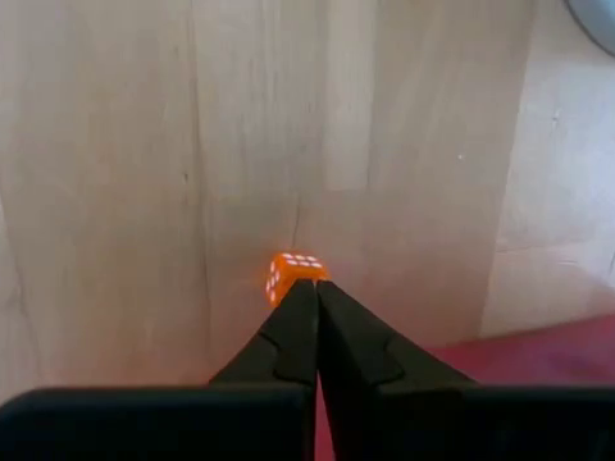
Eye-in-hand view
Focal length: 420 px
How far is pixel [345, 101] from where the picture was taken?
A. 0.106 m
B. 0.030 m
C. 0.070 m
D. 0.046 m
A.
How far is pixel [281, 50] from where the picture was taken?
A. 0.098 m
B. 0.032 m
C. 0.056 m
A.
How far is pixel [82, 395] from where the picture was taken?
A. 0.015 m
B. 0.022 m
C. 0.034 m
C.
How far is pixel [349, 167] from where the picture was taken?
A. 0.066 m
B. 0.113 m
B.
How far is pixel [62, 306] from where the picture was taken?
A. 0.179 m
B. 0.103 m
B.
How far is pixel [577, 39] from where the picture was taken?
A. 0.119 m
B. 0.067 m
A.
